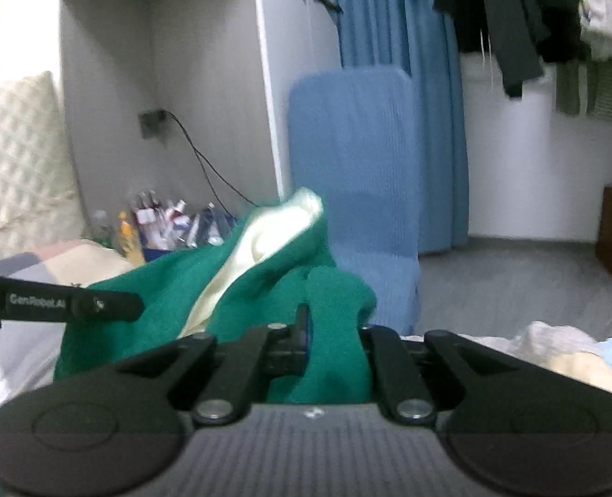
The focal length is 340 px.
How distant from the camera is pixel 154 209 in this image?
1084 millimetres

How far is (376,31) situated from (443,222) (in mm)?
1150

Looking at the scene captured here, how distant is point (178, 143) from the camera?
1.191 meters

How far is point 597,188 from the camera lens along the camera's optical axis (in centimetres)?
149.0

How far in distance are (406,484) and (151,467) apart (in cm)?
3.9

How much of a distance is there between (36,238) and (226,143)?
0.706m

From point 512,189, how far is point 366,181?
4.312 ft

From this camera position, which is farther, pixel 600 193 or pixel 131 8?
pixel 600 193

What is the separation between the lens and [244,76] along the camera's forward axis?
98.7cm

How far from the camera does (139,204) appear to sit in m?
1.108

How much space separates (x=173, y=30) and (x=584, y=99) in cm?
174.2

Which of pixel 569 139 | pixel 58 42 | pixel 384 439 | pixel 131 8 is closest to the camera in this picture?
pixel 384 439

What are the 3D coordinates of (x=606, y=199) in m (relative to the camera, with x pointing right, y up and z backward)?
(1.747, 0.260, -1.392)

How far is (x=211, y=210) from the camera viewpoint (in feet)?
3.895

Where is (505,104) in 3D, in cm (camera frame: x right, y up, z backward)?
(114.1, 81.5, -157.9)

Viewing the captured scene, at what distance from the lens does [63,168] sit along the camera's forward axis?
2.450 ft

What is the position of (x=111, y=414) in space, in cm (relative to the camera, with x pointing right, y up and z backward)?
(-3.6, -3.1, -5.0)

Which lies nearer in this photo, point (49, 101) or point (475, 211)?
point (49, 101)

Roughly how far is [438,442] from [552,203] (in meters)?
2.233

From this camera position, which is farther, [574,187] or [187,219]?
[574,187]

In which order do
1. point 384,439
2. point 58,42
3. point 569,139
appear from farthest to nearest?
point 569,139, point 58,42, point 384,439

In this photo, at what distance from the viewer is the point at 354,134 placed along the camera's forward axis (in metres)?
1.002

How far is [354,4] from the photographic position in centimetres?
154.5
